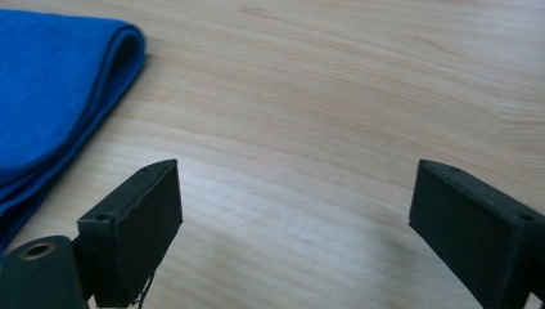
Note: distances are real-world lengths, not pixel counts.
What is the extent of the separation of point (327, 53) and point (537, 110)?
0.11m

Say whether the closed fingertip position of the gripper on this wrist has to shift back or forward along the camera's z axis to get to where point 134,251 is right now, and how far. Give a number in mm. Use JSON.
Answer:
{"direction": "back", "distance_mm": 48}

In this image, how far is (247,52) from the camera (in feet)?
0.58

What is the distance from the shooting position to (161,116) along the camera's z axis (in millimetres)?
157

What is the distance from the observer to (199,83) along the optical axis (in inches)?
6.55

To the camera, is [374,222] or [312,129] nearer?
[374,222]

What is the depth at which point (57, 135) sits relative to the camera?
13.9 centimetres

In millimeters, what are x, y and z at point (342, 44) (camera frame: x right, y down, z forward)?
(43, -67, 170)

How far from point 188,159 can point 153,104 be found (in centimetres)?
4.5

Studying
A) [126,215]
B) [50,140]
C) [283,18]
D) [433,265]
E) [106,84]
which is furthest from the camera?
[283,18]

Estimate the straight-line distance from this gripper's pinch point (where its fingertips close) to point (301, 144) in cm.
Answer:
2.9

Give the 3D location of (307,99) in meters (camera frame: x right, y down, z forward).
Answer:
(0.020, -0.030, 0.152)

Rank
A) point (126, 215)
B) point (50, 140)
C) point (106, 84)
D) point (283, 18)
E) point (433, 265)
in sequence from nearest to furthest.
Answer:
point (126, 215) → point (433, 265) → point (50, 140) → point (106, 84) → point (283, 18)

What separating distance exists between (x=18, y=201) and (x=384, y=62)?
0.644 ft

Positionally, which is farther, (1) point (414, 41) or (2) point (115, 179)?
(1) point (414, 41)

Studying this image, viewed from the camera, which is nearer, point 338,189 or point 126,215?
point 126,215

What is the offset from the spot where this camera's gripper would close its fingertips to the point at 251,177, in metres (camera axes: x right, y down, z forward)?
(-0.019, 0.004, 0.021)

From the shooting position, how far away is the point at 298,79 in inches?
6.30

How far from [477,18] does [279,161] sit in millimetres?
154

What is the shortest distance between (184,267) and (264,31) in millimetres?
148

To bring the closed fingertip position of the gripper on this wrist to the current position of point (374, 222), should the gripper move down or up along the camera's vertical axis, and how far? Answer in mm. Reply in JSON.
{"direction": "down", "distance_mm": 22}

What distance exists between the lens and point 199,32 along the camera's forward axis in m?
0.19

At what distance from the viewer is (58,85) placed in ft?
0.51

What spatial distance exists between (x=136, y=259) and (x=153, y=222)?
0.01 meters

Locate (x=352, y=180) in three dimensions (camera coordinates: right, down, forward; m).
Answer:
(0.037, 0.012, 0.127)

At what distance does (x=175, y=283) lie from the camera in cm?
11.4

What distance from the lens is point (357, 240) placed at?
11.5 cm
